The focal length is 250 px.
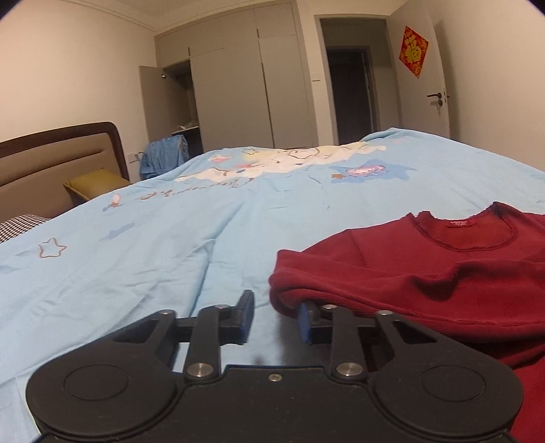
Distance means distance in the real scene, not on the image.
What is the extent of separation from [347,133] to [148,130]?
299.7 centimetres

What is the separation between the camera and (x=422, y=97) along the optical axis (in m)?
1.871

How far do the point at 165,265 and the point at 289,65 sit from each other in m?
2.724

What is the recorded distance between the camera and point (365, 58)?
10.553 ft

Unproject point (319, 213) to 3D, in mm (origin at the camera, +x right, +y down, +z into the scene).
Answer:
(72, -32, 428)

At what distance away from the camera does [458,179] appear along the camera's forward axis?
48.3 centimetres

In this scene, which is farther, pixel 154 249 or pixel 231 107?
pixel 231 107

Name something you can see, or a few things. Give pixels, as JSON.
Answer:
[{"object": "red shirt", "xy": [426, 276]}]

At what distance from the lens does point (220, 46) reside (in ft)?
7.396

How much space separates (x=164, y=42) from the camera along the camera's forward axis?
2.253m

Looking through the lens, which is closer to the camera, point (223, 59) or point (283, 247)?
point (283, 247)

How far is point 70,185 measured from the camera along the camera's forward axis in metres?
1.167

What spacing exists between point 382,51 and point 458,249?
4.080 meters

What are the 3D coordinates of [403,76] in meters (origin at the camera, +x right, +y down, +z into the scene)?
(1.333, -1.642, 2.062)

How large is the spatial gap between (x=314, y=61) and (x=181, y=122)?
186.8 centimetres

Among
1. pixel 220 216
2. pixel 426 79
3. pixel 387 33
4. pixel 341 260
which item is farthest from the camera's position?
pixel 387 33

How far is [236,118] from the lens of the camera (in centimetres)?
258.3

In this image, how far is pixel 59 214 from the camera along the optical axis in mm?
1102
